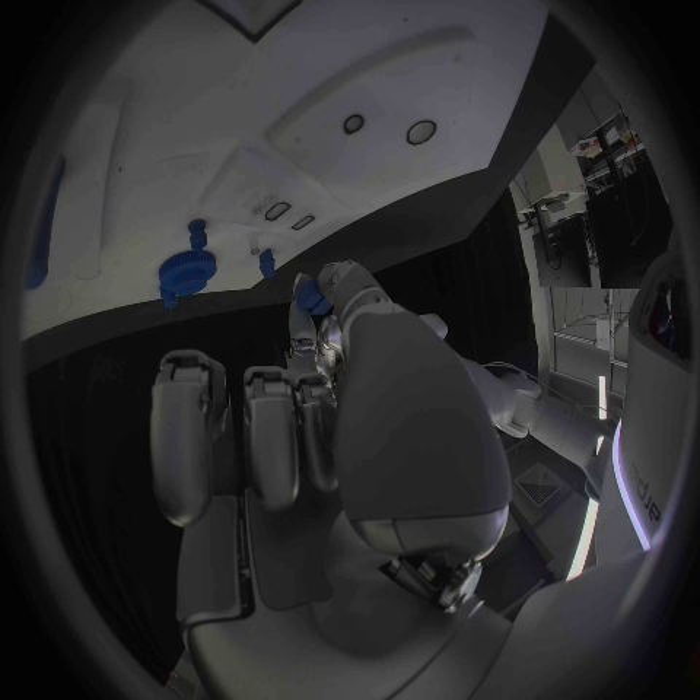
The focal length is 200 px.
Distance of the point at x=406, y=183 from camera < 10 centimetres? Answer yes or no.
no
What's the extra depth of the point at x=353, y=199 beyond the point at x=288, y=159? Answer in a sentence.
The point at x=353, y=199 is more remote from the camera than the point at x=288, y=159 by 6.9 centimetres.
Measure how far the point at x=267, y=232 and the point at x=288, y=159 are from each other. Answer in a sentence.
The 3D distance between the point at x=267, y=232 and the point at x=288, y=159 comes to 9.1 centimetres.
